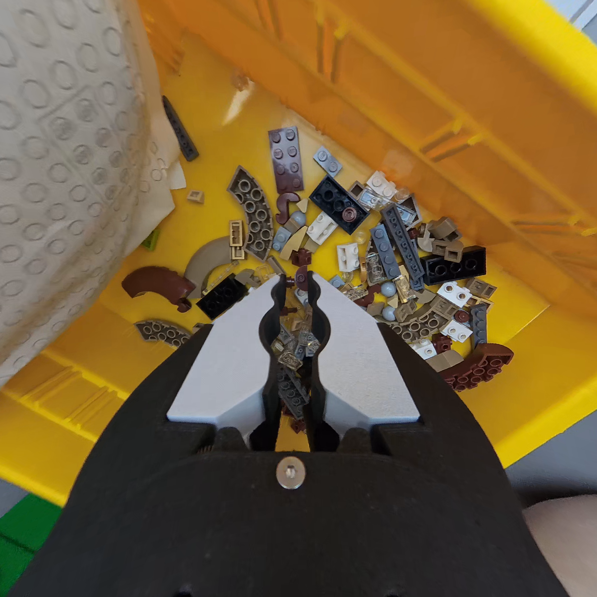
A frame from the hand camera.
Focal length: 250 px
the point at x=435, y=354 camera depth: 16.7cm
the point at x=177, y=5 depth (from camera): 11.0cm
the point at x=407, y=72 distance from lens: 6.7cm
